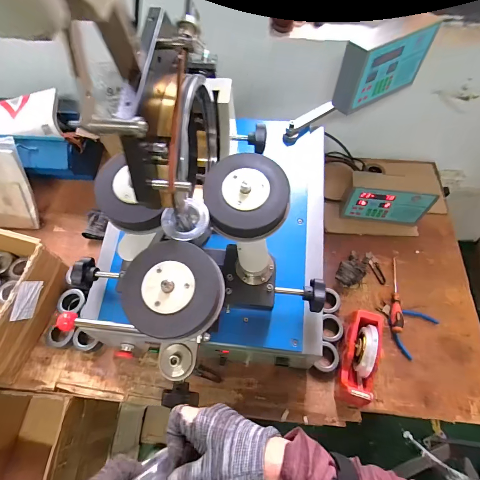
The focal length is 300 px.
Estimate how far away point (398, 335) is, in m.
0.761
